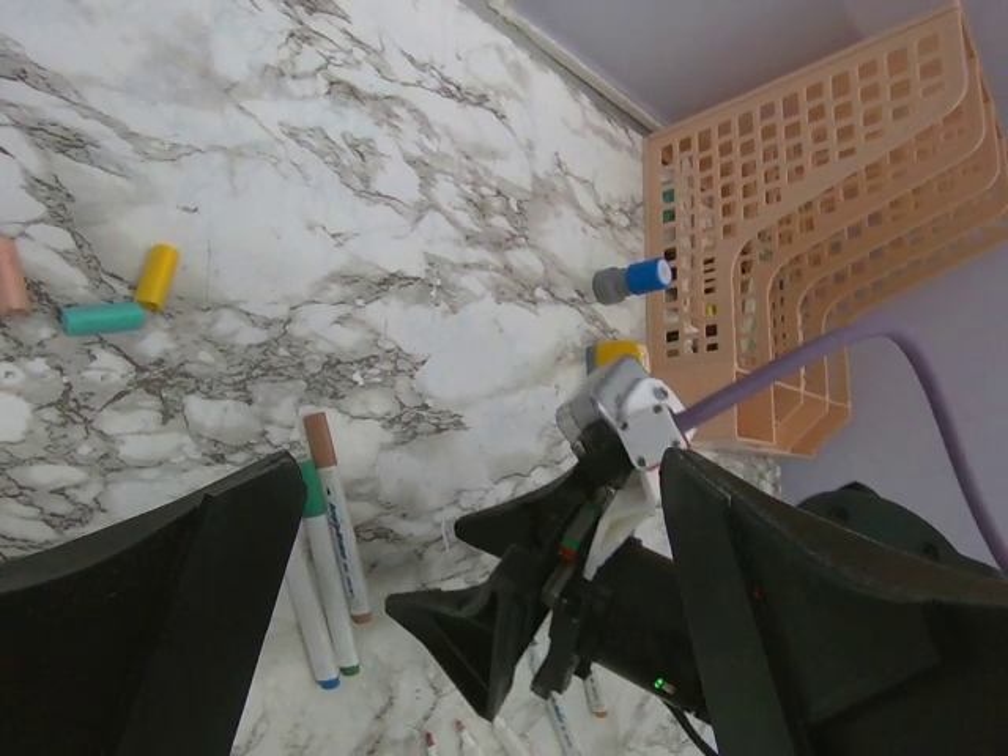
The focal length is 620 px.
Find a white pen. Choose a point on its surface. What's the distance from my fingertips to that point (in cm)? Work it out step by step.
Where the fingertips would meet: pixel (479, 463), depth ≈ 14.9 cm
White pen: pixel (317, 426), depth ≈ 34.5 cm
Forward = object depth - fingertip depth = 34.5 - 14.9 = 19.6 cm
Right of the fingertips ≈ -10.1 cm
Down from the fingertips ≈ 0.4 cm
Straight-line distance = √(forward² + right² + down²) = √(19.6² + (-10.1)² + 0.4²) = 22.1 cm
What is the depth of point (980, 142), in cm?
49.9
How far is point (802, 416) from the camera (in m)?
0.696
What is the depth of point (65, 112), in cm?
27.7
